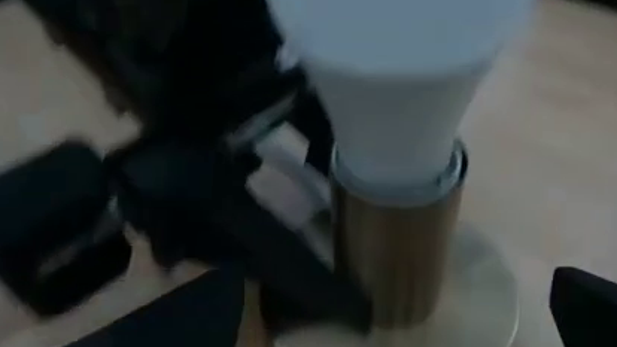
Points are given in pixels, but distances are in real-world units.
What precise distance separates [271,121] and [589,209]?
0.173 m

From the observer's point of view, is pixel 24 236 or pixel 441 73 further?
pixel 24 236

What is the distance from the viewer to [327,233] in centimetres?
22.7

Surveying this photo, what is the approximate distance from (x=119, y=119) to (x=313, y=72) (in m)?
0.232

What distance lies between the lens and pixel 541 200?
24.9 centimetres

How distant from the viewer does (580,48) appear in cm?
38.3

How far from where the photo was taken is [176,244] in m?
0.172

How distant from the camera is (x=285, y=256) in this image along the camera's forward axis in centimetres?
17.1

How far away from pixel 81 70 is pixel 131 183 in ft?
0.810

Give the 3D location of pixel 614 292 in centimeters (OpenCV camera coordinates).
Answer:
(5.5, 2.1, 8.1)

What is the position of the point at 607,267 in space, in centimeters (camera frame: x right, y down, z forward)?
(14.0, 4.4, 21.4)

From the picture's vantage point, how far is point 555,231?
23.3 cm

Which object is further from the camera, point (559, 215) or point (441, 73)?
point (559, 215)

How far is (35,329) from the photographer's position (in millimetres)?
196

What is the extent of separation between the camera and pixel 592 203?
247 mm

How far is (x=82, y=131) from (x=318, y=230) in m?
0.164

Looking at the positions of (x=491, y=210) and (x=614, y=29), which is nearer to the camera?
(x=491, y=210)

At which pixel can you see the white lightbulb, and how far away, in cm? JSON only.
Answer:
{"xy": [397, 29], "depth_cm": 10.0}
